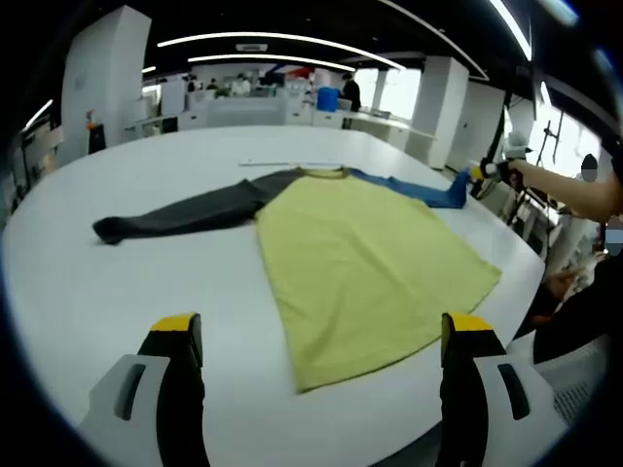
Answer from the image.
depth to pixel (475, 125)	317.7 cm
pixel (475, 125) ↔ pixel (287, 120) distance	409.9 cm
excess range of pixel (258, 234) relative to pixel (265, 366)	13.3 cm
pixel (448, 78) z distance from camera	264.6 cm
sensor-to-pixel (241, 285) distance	20.3 cm
